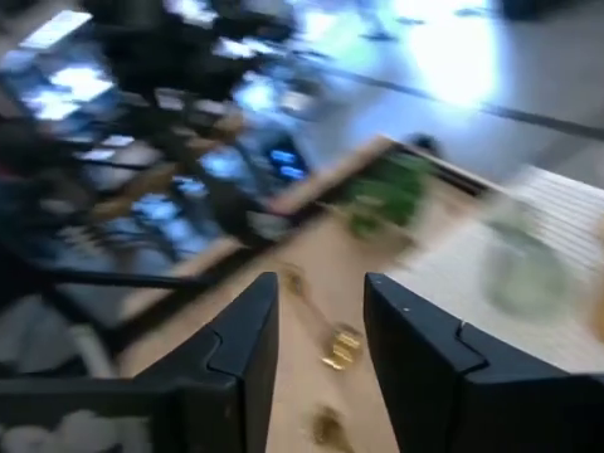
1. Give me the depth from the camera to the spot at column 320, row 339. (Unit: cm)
61.3 cm
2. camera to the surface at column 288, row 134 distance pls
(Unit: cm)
241.0 cm
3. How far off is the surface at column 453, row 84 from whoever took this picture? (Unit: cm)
284.9 cm
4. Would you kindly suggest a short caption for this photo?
Robot gripper above a blurry tabletop
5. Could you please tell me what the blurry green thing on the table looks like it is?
It looks like a leafy green plant or a bunch of greenery, though it is too blurry to be certain.
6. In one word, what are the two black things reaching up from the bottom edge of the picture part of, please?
Gripper
